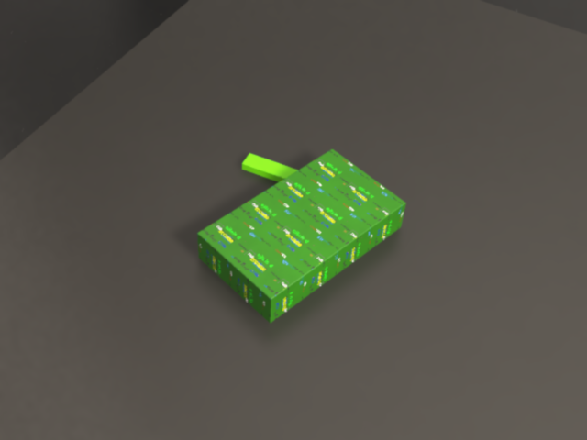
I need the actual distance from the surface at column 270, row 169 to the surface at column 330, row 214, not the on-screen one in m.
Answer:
0.139
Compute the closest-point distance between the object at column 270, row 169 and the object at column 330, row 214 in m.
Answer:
0.007
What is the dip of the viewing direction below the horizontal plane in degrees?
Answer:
47
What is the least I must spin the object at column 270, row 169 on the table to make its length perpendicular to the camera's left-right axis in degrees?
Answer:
69
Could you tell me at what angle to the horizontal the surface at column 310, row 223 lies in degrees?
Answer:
0
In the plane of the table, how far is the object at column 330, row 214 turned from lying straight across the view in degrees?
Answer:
43
